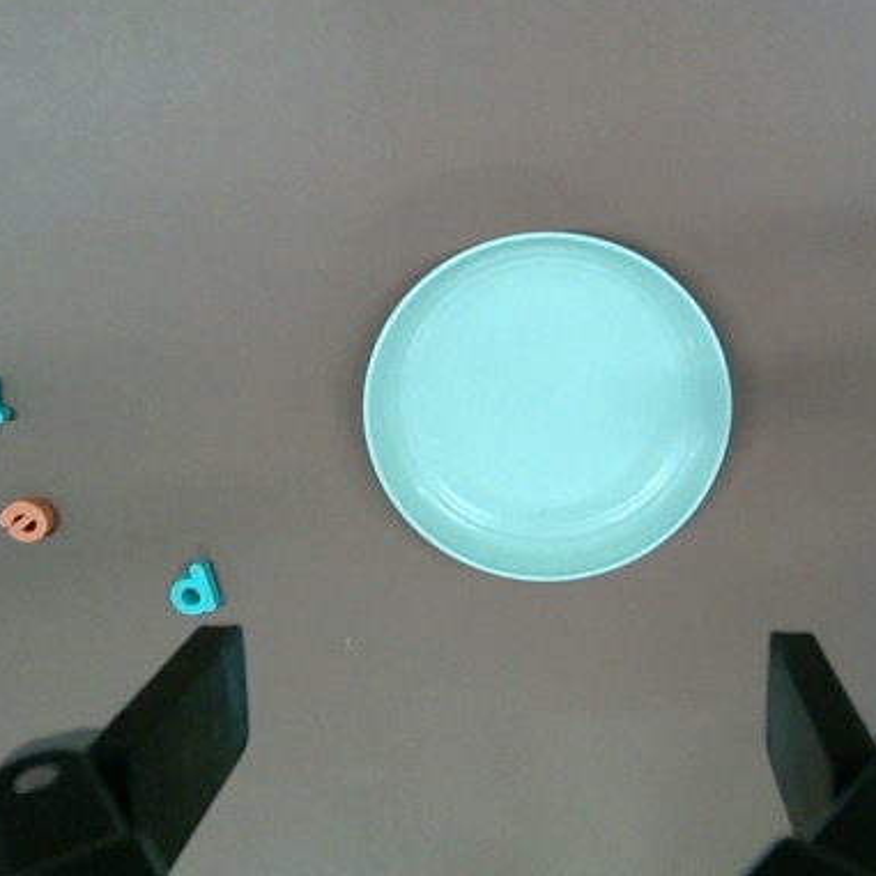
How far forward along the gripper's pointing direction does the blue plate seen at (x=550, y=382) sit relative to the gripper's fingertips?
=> 13.2 inches
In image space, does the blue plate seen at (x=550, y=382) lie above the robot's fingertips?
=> yes
